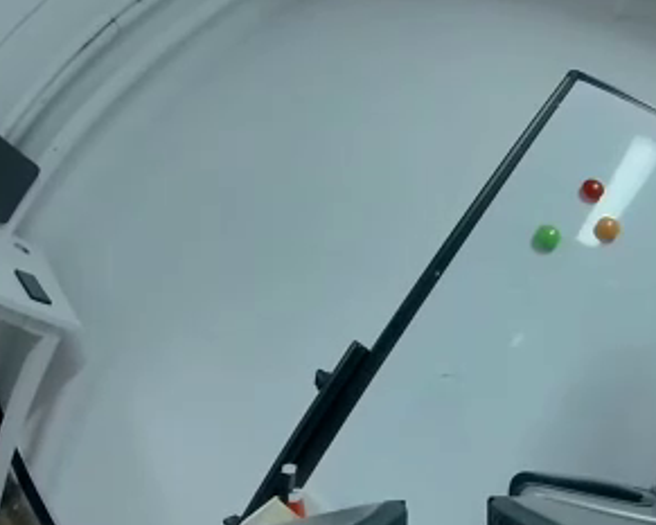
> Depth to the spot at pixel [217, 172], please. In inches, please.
around 23.3 inches
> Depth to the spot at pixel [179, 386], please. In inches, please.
around 17.2 inches
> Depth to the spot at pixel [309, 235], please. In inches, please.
around 18.3 inches
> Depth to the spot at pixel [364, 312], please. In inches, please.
around 15.3 inches
